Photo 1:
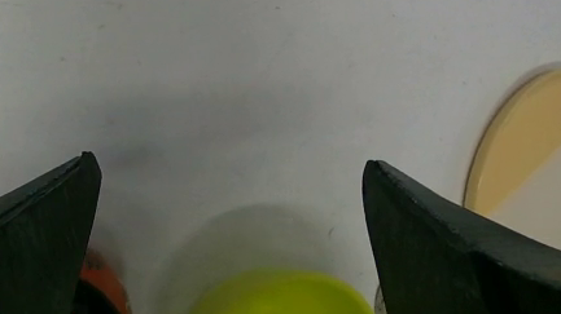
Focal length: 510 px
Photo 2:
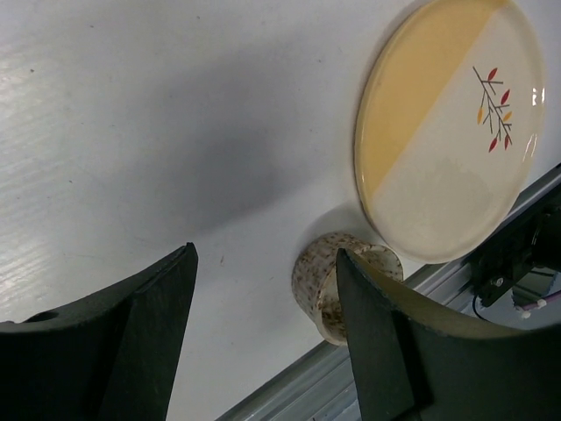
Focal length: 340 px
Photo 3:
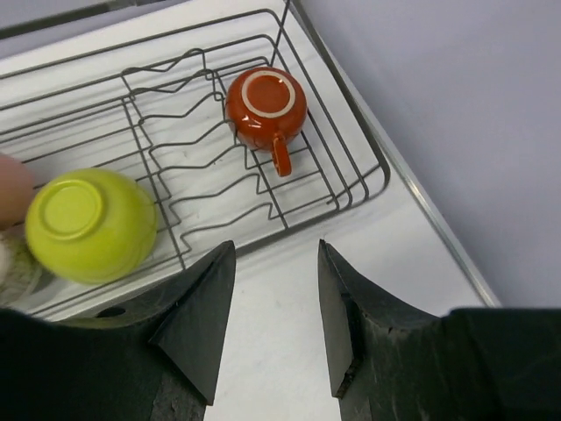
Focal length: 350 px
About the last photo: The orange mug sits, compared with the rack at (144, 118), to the right in the photo.
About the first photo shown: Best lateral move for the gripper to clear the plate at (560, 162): left.
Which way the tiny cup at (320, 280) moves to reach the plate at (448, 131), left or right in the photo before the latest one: right.
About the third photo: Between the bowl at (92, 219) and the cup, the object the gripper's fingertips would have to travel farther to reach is the cup.
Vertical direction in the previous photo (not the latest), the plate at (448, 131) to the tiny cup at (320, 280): down.
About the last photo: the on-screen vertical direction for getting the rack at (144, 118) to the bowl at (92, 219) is down
